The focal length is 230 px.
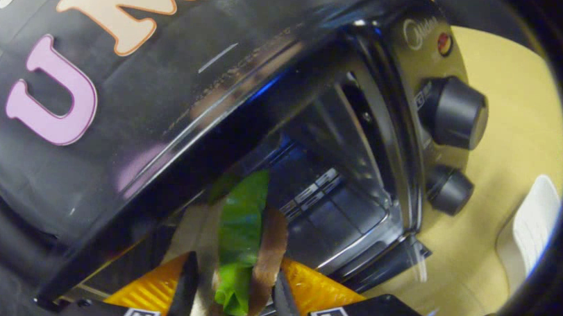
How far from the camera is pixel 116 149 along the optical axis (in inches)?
19.11

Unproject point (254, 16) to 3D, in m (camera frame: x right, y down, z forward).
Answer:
(-0.046, -0.398, 0.452)

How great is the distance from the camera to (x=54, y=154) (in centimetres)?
39.6

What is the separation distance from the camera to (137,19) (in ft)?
1.11

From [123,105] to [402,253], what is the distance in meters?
0.61

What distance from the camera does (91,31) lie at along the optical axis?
30.1 cm

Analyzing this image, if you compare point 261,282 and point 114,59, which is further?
point 114,59

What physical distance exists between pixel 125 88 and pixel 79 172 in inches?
12.55

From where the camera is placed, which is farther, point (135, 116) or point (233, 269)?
point (135, 116)

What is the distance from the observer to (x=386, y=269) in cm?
14.3

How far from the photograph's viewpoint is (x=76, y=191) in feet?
1.54

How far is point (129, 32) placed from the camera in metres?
0.35

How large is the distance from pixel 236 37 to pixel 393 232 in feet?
1.76

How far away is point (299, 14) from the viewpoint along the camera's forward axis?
0.49m

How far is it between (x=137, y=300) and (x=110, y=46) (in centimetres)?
56.6

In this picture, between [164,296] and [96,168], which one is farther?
[96,168]

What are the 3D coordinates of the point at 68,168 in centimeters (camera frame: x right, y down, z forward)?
(-59.6, 3.0, 43.4)
